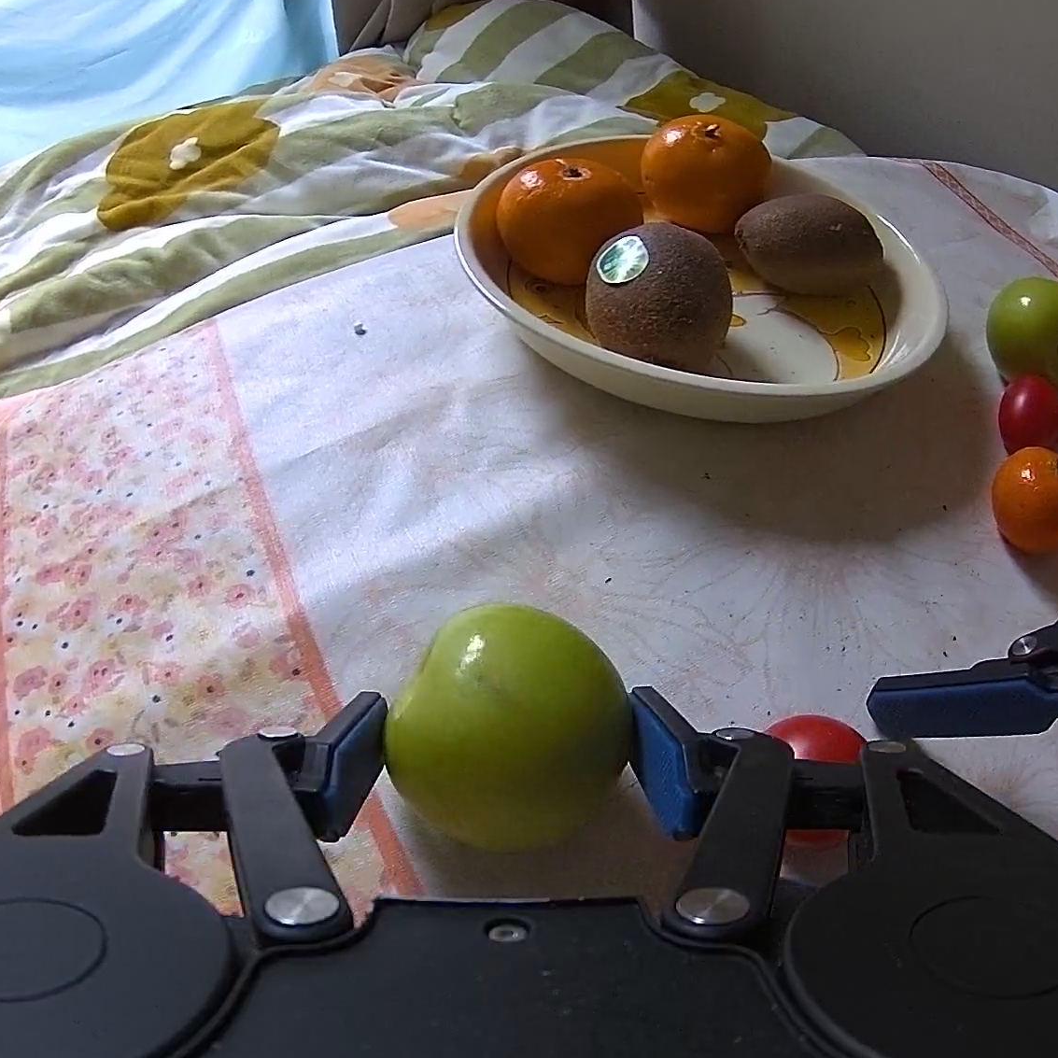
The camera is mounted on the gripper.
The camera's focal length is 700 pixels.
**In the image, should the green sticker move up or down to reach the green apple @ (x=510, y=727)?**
down

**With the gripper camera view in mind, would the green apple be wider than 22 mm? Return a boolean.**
True

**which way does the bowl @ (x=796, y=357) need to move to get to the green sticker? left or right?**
left

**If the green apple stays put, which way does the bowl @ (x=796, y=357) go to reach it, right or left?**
left

